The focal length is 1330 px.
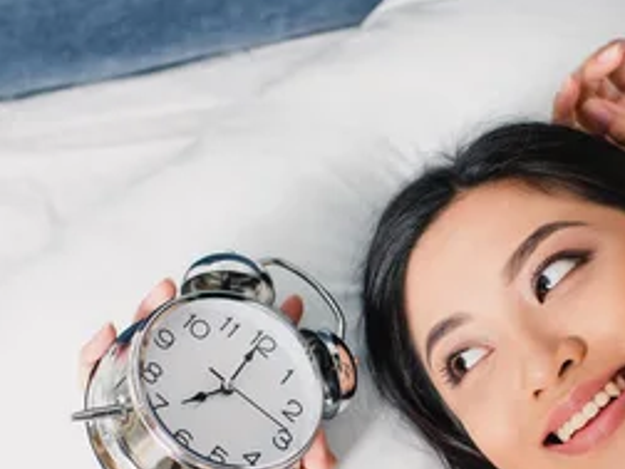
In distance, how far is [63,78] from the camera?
4.31 feet

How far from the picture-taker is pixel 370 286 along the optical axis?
1032mm

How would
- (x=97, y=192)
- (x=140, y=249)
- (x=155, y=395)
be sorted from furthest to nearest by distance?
(x=97, y=192), (x=140, y=249), (x=155, y=395)

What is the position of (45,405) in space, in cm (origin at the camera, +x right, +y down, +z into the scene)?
(-20, 13, 100)

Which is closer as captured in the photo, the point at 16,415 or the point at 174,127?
the point at 16,415

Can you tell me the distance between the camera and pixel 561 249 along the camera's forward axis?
3.04 ft

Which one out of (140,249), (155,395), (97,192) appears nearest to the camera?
(155,395)

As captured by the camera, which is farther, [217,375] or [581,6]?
[581,6]

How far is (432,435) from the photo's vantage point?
1013 millimetres

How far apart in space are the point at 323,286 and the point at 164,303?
176mm

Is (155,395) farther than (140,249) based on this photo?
No

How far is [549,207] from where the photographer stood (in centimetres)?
95

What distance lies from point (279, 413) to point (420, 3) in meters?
0.49

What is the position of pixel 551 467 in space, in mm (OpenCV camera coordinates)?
(165, 161, 903)

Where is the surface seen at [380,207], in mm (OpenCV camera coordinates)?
(56, -22, 1086)

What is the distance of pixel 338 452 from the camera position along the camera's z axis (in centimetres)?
98

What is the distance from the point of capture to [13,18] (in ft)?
4.08

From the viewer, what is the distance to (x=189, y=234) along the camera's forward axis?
3.42ft

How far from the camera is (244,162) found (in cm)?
108

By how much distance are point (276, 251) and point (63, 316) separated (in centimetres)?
17

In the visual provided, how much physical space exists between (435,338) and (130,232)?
26cm

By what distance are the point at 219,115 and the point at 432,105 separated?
0.19 metres

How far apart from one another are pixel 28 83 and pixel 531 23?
49 cm
